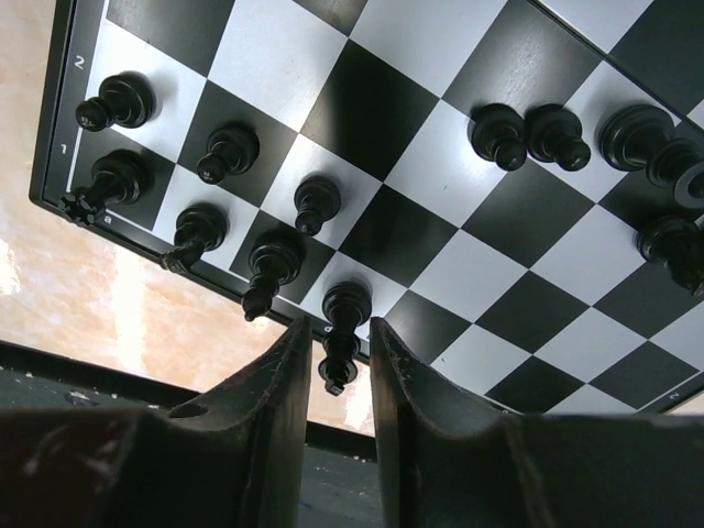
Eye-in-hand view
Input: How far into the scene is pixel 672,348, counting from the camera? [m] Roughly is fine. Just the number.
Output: 0.17
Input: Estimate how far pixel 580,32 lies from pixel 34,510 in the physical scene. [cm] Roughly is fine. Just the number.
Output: 14
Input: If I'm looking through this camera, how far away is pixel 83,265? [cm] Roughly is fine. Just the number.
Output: 20
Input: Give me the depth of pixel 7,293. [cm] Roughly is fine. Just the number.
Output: 21
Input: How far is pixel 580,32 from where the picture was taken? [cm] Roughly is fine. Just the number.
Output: 11
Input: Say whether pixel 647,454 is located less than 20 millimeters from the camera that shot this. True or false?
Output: False
